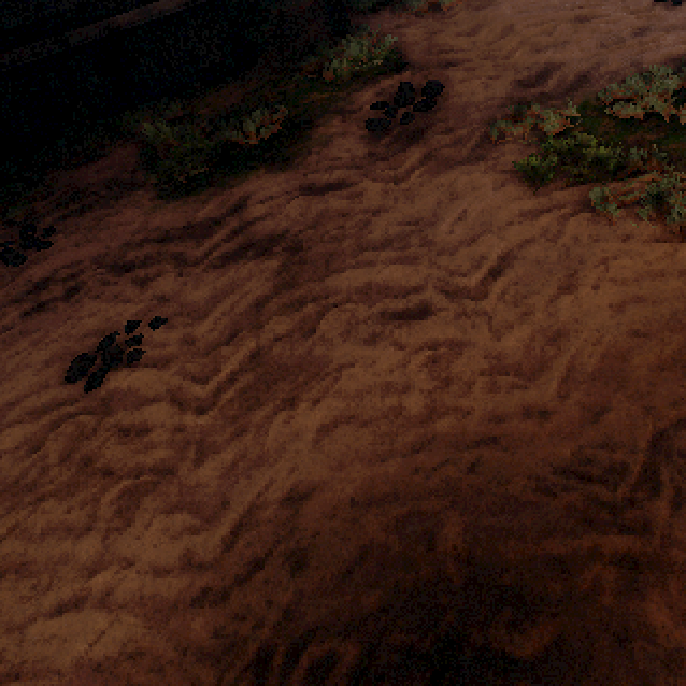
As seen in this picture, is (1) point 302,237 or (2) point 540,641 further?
(1) point 302,237

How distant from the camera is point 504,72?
533cm

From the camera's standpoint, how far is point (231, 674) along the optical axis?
2.45 metres

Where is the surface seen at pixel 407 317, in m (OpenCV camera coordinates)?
(0.33, -0.14, 3.45)

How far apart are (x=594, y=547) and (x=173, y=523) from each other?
5.36 feet

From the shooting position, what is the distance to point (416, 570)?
2.47m

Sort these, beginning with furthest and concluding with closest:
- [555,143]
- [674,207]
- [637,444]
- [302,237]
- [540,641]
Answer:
1. [302,237]
2. [555,143]
3. [674,207]
4. [637,444]
5. [540,641]

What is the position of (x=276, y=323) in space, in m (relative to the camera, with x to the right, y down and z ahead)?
(-0.33, -0.13, 3.72)

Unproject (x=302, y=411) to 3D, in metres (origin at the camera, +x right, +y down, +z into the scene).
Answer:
(-0.16, 0.27, 3.17)

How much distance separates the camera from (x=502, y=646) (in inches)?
86.2

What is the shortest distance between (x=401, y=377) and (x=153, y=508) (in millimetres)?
1131

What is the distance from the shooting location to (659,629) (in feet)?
6.79

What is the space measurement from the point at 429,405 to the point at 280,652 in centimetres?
104

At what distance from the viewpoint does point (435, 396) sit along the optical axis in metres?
2.99

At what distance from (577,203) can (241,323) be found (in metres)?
2.00

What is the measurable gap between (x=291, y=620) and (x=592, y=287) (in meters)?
1.88

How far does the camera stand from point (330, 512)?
276 centimetres

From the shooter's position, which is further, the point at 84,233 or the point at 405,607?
the point at 84,233

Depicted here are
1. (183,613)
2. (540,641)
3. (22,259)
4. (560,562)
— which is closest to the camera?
(540,641)

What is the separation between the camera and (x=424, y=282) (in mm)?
3598

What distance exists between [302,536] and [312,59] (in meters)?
5.17

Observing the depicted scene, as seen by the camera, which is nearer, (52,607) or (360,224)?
(52,607)

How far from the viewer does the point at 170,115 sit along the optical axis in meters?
6.80
